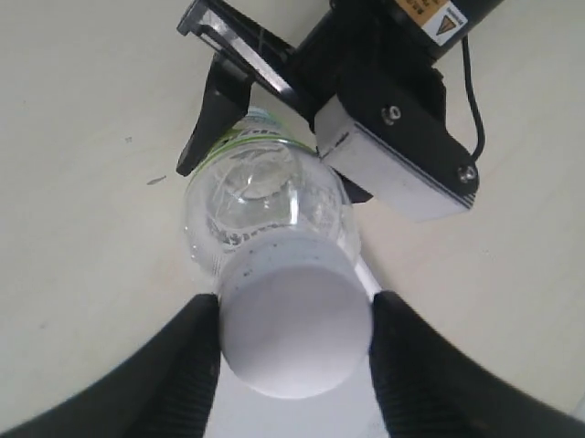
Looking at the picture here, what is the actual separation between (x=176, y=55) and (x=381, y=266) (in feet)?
0.789

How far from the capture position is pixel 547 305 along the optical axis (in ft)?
1.638

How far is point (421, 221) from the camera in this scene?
7.75 inches

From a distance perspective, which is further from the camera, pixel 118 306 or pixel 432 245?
pixel 432 245

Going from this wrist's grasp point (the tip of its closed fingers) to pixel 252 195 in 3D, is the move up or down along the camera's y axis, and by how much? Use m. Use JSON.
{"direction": "up", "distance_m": 0.036}

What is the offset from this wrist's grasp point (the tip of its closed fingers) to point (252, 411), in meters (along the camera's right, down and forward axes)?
(-0.031, 0.128, 0.229)

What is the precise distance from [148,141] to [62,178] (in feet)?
0.190

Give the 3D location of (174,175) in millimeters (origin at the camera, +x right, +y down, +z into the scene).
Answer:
(-82, -18, 317)

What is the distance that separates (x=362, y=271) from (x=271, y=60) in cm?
21.8

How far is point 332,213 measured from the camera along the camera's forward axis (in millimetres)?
174

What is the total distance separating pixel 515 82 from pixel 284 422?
388mm

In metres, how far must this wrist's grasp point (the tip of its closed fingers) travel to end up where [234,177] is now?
0.071

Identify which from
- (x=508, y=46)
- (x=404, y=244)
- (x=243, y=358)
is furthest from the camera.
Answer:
(x=508, y=46)

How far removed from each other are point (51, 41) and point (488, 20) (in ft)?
1.245

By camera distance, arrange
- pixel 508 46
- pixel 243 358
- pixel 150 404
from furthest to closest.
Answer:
pixel 508 46 → pixel 243 358 → pixel 150 404

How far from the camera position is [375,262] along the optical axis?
0.395m

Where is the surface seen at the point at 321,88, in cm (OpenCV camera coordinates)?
(1.4, -5.3, 21.3)

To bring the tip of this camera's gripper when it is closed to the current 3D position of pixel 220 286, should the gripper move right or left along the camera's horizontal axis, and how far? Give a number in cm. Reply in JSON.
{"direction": "left", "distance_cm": 2.0}

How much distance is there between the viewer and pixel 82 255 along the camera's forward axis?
29.5 centimetres

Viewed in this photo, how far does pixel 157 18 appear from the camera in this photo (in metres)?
0.307

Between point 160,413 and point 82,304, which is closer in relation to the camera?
point 160,413

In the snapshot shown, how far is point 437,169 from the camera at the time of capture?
177mm

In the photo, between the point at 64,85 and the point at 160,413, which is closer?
the point at 160,413

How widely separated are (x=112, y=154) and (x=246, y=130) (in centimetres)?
12.6

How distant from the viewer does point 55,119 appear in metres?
0.285

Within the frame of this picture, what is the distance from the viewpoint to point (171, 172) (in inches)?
12.45

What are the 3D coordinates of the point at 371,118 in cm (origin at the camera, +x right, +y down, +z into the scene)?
(2.9, -3.0, 16.3)
